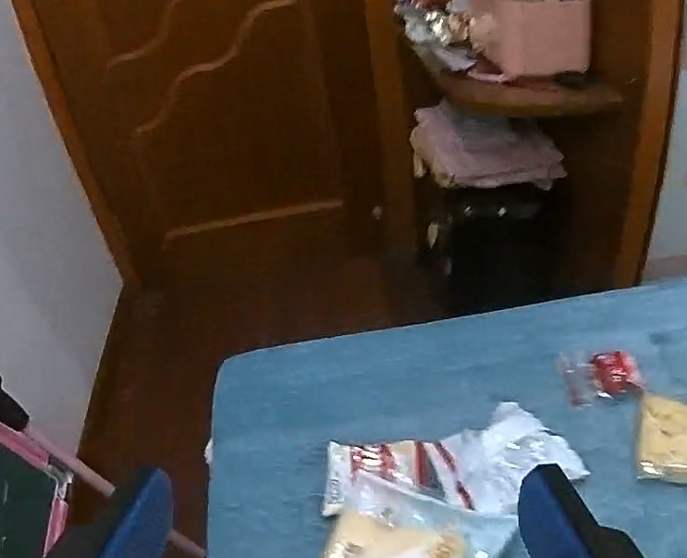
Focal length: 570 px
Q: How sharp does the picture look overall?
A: Somewhat soft and blurry.
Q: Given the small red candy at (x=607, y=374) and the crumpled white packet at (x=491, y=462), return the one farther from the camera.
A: the small red candy
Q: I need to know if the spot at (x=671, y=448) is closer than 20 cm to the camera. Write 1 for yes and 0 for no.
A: 0
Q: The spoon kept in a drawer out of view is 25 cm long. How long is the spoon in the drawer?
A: The spoon in the drawer is 25 cm long.
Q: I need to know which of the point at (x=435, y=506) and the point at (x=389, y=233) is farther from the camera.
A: the point at (x=389, y=233)
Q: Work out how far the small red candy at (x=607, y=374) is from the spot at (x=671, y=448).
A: ~9.3 cm
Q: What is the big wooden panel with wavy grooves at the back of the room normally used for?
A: It is a door, used to close off or enter a room.
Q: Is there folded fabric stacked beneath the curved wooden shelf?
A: Yes, a pale pinkish stack of folded fabric sits under the shelf.
